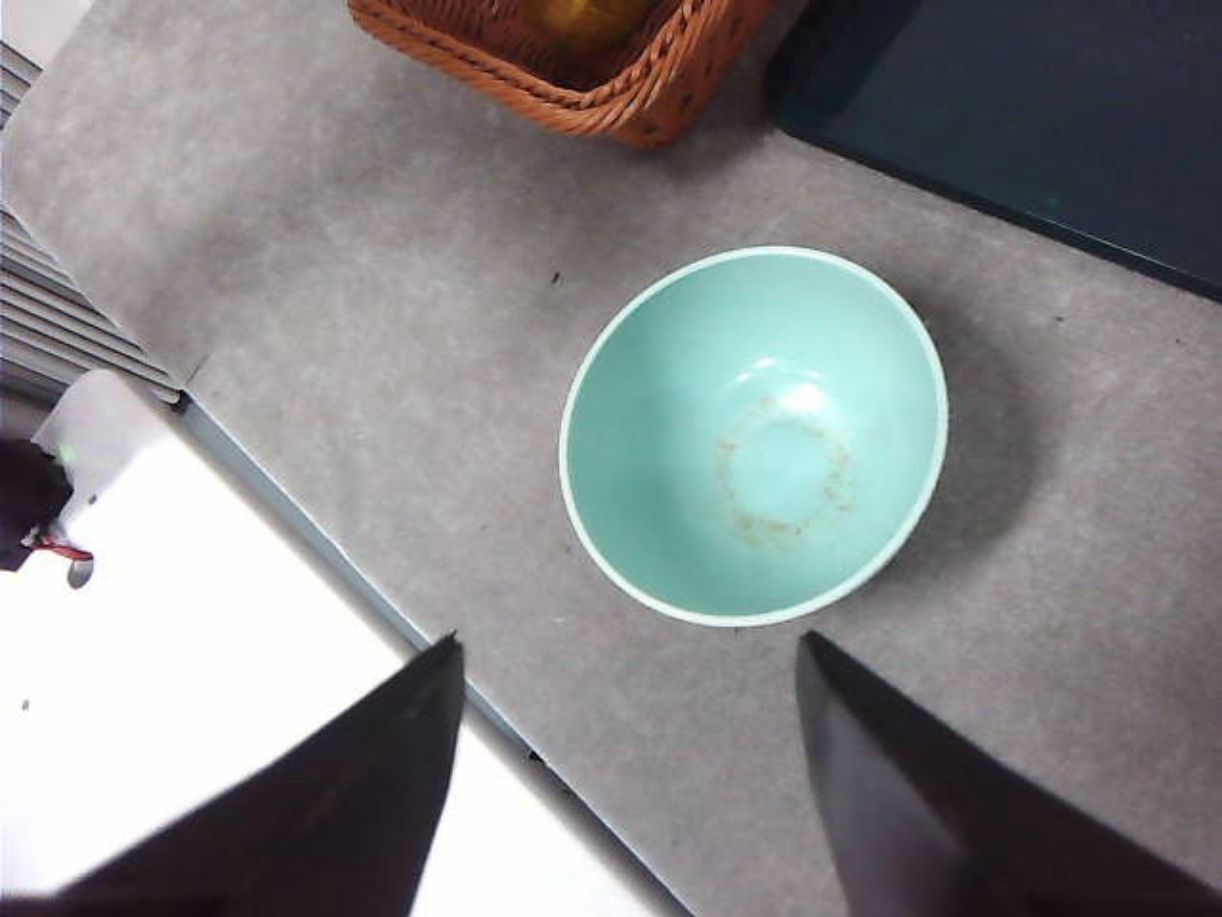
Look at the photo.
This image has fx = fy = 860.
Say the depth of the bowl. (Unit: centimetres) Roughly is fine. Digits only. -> 32
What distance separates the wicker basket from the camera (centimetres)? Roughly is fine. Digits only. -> 31
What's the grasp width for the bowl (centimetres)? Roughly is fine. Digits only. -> 12
